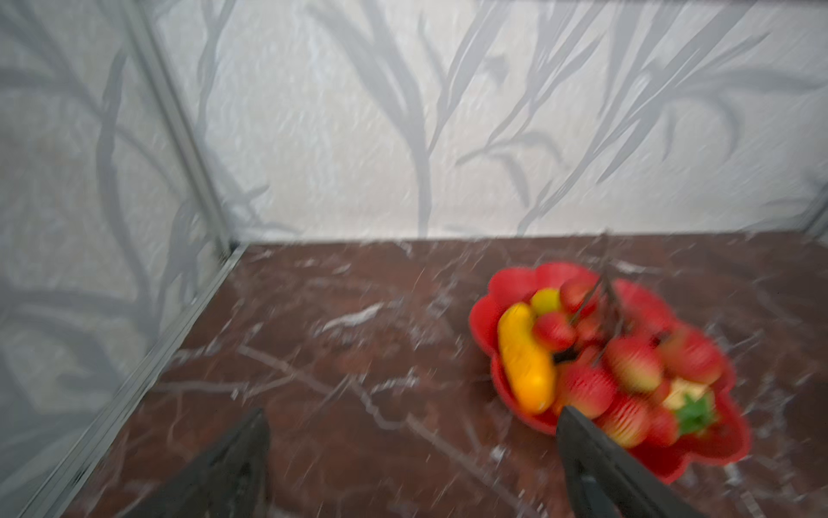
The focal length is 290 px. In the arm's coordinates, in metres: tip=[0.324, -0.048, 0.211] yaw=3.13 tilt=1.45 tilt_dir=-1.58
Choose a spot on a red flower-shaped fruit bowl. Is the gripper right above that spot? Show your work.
Red flower-shaped fruit bowl: at (720, 446)
Spot straight below the gripper: below the picture
Gap right in the picture ≈ 0.254 m
Gap up in the picture ≈ 0.065 m
Picture right, in the arm's axes = (cos(yaw), sin(yaw)) = (cos(3.13), sin(3.13)) = (-1.000, 0.012)
Picture up, in the arm's axes = (-sin(yaw), cos(yaw)) = (-0.012, -1.000)
Move = gap right * picture right + gap up * picture up = 0.254 * (-1.000, 0.012) + 0.065 * (-0.012, -1.000) = (-0.255, -0.062) m
Goal = tip + move = (0.324, -0.048) + (-0.255, -0.062) = (0.069, -0.110) m
Distance to move = sqrt((-0.255)^2 + (-0.062)^2) = 0.262 m
Lined up (within 0.02 m)? 0.262 >= 0.02, so no
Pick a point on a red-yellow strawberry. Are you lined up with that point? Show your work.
Red-yellow strawberry: at (634, 360)
Spot straight below the gripper: below the picture
Gap right in the picture ≈ 0.184 m
Gap up in the picture ≈ 0.102 m
Picture right, in the arm's axes = (cos(yaw), sin(yaw)) = (cos(3.13), sin(3.13)) = (-1.000, 0.012)
Picture up, in the arm's axes = (-sin(yaw), cos(yaw)) = (-0.012, -1.000)
Move = gap right * picture right + gap up * picture up = 0.184 * (-1.000, 0.012) + 0.102 * (-0.012, -1.000) = (-0.185, -0.100) m
Goal = tip + move = (0.324, -0.048) + (-0.185, -0.100) = (0.139, -0.148) m
Distance to move = sqrt((-0.185)^2 + (-0.100)^2) = 0.210 m
Lined up (within 0.02 m)? 0.210 >= 0.02, so no
